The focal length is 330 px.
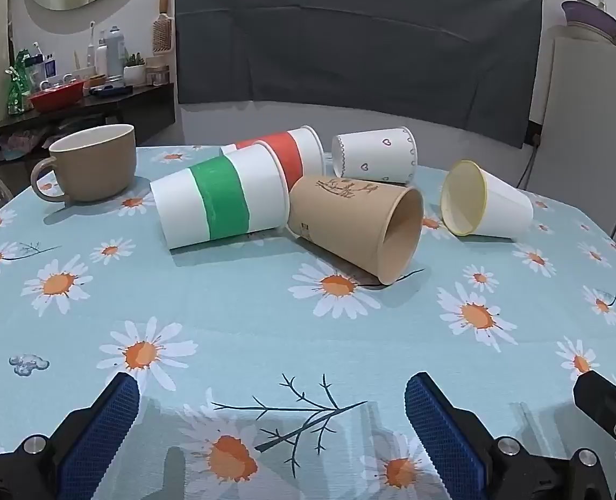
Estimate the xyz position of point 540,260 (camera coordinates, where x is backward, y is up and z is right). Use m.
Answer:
(-0.307, -0.004, 0.264)

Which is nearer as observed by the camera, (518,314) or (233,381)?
(233,381)

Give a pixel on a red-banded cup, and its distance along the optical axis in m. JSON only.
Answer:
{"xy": [290, 147], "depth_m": 0.305}

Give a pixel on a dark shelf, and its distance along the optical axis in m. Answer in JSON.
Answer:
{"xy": [66, 115], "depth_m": 0.660}

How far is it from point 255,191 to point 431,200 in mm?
250

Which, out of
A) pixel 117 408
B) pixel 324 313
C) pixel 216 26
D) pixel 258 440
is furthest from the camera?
pixel 216 26

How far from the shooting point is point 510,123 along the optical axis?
37.19 inches

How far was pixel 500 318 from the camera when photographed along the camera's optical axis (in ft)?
0.712

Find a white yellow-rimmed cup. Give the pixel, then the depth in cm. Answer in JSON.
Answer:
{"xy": [486, 199], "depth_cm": 27.6}

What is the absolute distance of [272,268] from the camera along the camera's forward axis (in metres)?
0.236

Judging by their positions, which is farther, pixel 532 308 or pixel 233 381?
pixel 532 308

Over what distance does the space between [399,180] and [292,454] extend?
351 millimetres

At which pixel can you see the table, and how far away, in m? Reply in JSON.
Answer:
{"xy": [245, 320], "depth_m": 0.190}

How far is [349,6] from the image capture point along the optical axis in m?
0.783

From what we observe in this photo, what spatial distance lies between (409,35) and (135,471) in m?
1.110

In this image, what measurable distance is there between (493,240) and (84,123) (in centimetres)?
96.4

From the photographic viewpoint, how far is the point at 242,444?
12.4 cm

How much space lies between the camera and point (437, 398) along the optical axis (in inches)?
3.47

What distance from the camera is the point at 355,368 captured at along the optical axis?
6.65 inches

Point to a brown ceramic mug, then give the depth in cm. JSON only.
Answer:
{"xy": [93, 162], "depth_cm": 27.3}

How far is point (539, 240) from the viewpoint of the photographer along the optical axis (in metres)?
0.353

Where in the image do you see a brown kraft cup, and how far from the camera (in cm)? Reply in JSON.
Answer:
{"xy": [360, 223], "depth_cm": 20.8}

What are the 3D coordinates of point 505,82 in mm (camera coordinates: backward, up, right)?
(-870, 577, 679)
